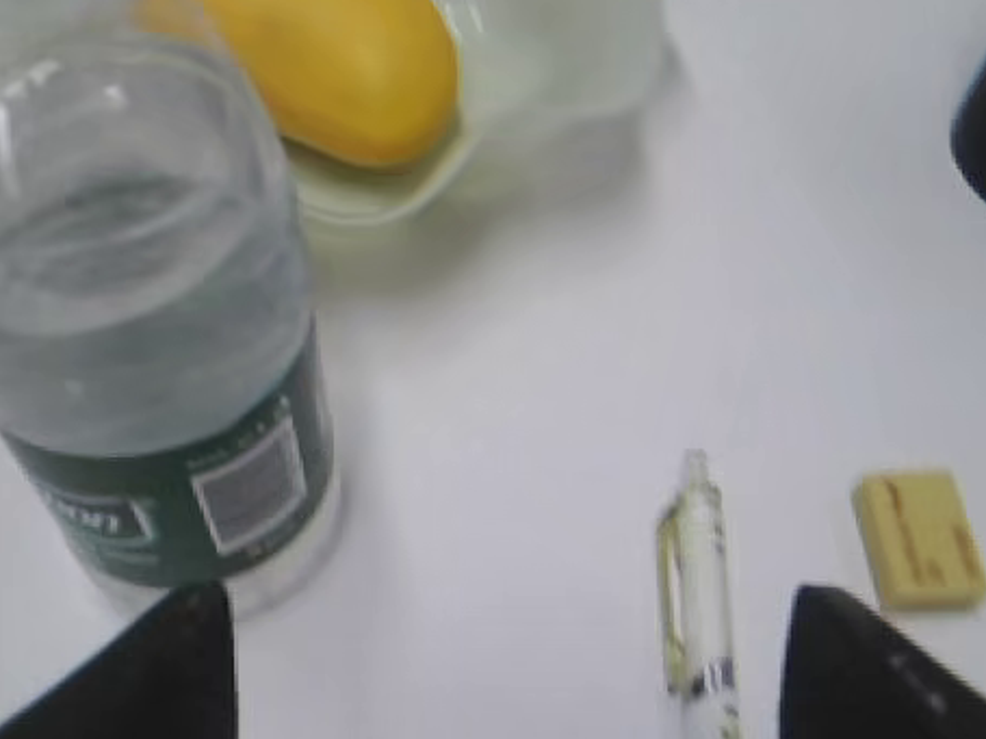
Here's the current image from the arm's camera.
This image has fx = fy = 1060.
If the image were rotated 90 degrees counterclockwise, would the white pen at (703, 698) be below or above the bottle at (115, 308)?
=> above
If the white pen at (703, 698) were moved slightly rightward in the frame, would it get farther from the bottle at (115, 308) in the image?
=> yes
